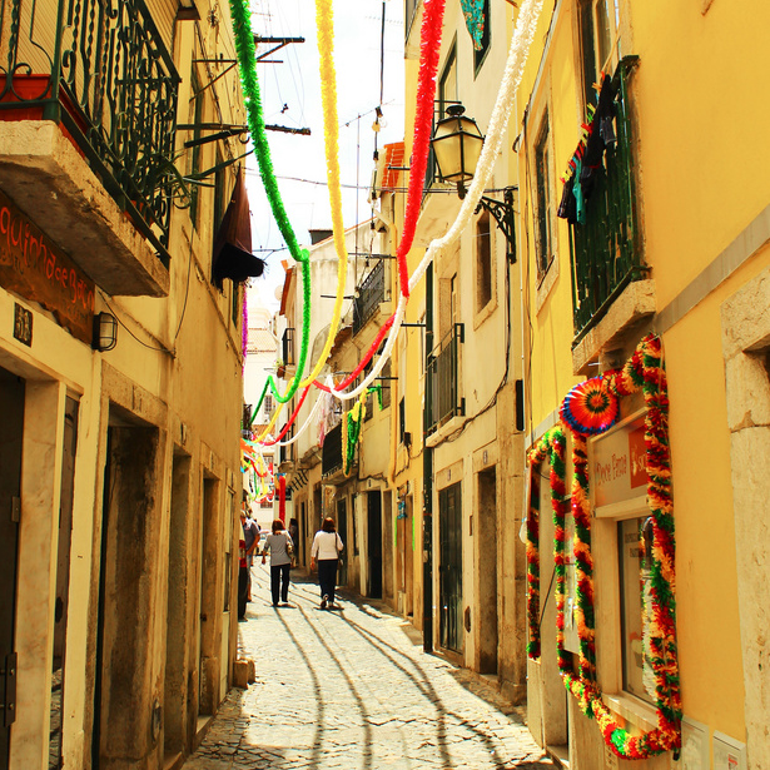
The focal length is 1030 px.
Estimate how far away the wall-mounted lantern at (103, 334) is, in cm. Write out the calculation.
Edge pixels: (105, 311), (103, 351)
Real size ≈ 20.2 cm
Apparent size = √((105 - 103)² + (351 - 311)²) = 40 px
Distance = focal length · real size / apparent size = 1030 · 20.2 / 40 = 520.1 cm
